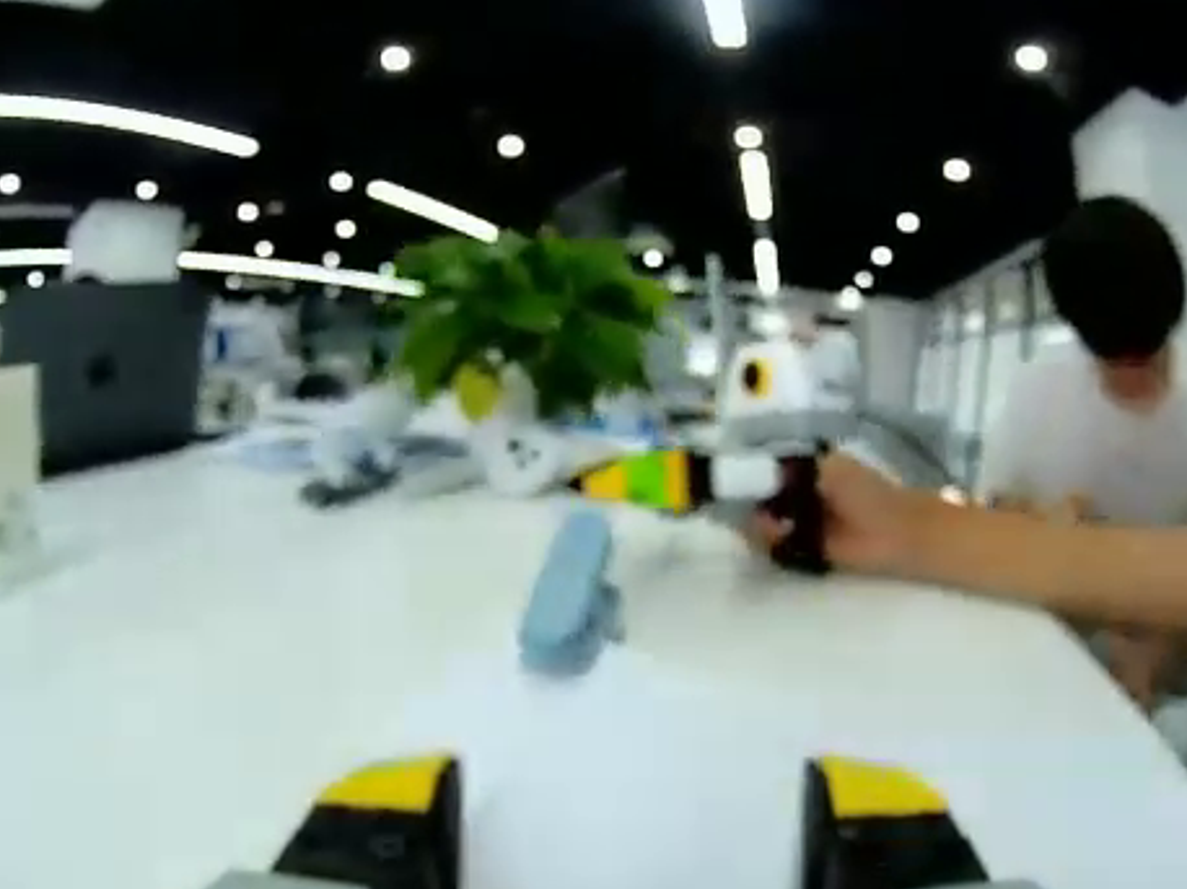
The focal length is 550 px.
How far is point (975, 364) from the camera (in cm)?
483.3
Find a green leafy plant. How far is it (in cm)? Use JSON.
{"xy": [558, 307], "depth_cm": 50.1}
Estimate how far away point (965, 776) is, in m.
0.150
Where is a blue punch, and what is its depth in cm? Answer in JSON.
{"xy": [568, 618], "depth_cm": 18.8}
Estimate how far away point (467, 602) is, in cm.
26.1
